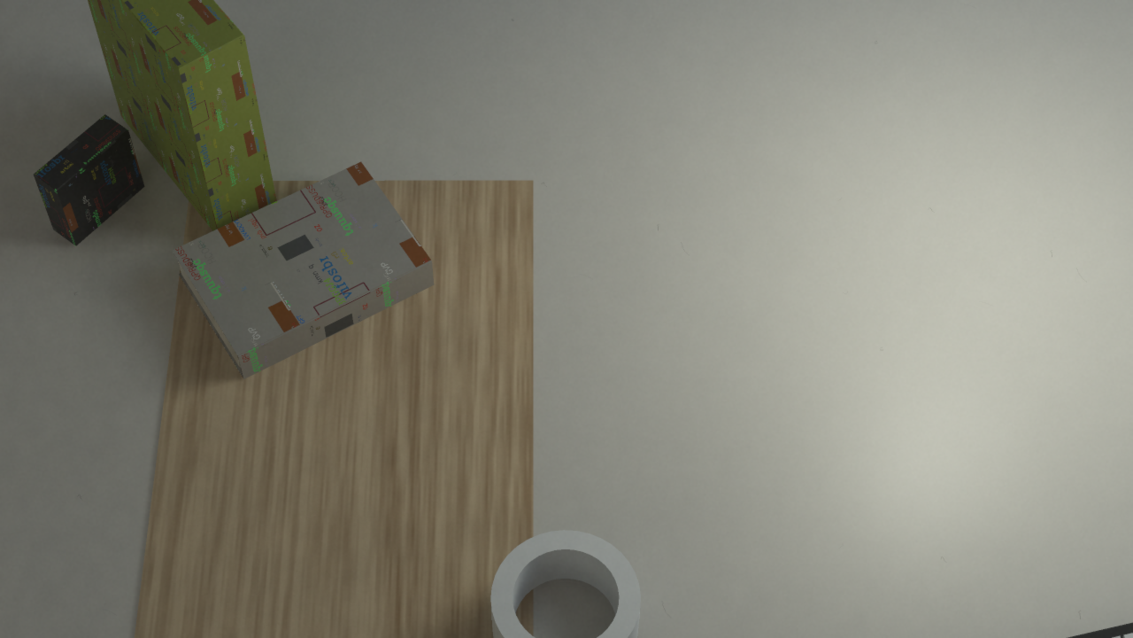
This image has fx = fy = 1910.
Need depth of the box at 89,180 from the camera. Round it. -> Around 1.6 metres.
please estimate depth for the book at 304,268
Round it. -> Around 1.5 metres.
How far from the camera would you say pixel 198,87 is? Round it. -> Around 1.4 metres.
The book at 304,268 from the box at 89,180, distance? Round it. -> Around 0.2 metres.
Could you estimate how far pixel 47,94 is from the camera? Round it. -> Around 1.7 metres.
